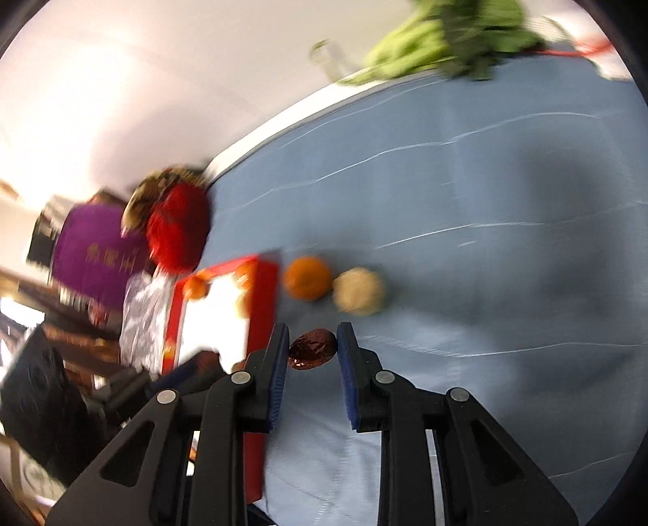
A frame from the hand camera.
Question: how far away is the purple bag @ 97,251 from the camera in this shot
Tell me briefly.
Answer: The camera depth at the purple bag @ 97,251 is 43.4 centimetres.

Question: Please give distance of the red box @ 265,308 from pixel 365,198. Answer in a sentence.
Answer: The actual distance between the red box @ 265,308 and pixel 365,198 is close to 12.9 centimetres.

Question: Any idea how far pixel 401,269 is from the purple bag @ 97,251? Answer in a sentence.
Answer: The direct distance between pixel 401,269 and the purple bag @ 97,251 works out to 63.7 centimetres.

